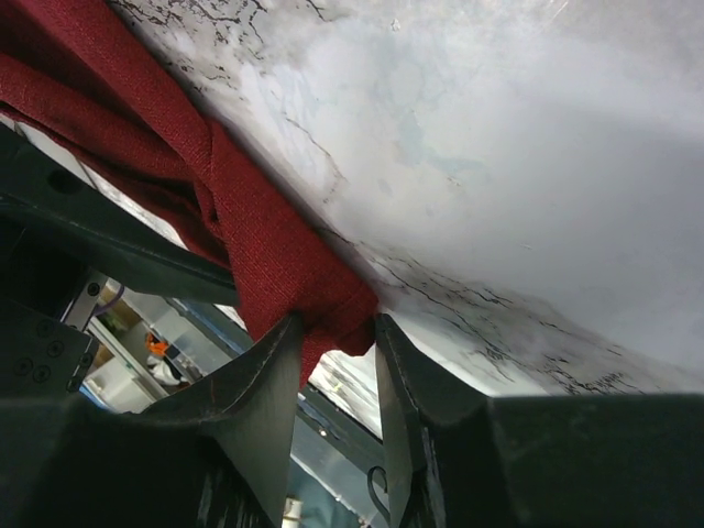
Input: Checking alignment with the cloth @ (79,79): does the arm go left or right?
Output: left
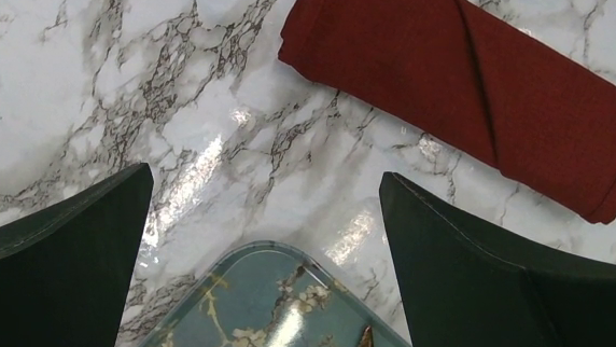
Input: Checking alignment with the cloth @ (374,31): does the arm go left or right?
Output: right
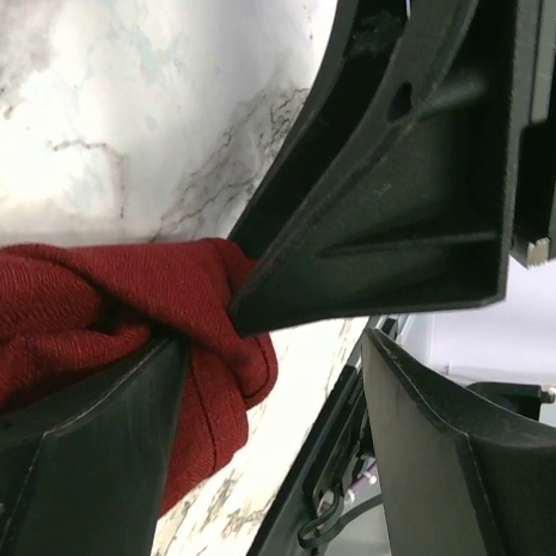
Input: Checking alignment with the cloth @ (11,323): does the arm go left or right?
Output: left
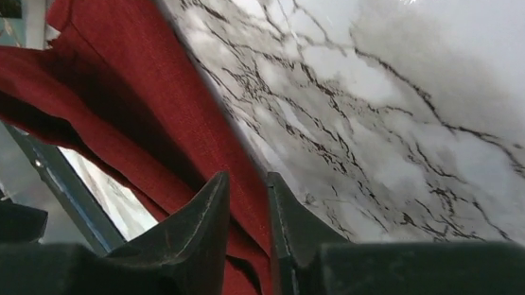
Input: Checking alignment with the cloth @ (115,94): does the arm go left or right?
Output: left
